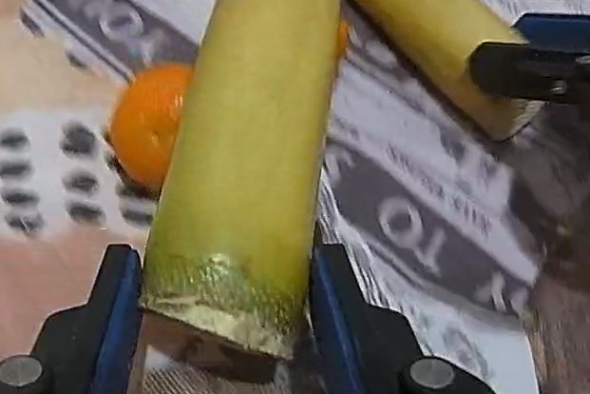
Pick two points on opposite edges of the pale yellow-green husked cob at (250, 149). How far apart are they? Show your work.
Actual span ≈ 3.3 cm
Endpoints: (176, 139), (322, 159)
Apparent span = √((322 - 176)² + (159 - 139)²) = 147 px
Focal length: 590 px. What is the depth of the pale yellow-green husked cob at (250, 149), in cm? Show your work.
Distance = focal length · actual span / apparent span = 590 · 3.3 / 147 = 13.2 cm
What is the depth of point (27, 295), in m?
0.147
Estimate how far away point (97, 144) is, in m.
0.182
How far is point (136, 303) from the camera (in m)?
0.104
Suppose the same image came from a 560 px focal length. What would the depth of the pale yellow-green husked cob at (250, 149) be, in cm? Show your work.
Distance = focal length · actual span / apparent span = 560 · 3.3 / 147 = 12.6 cm
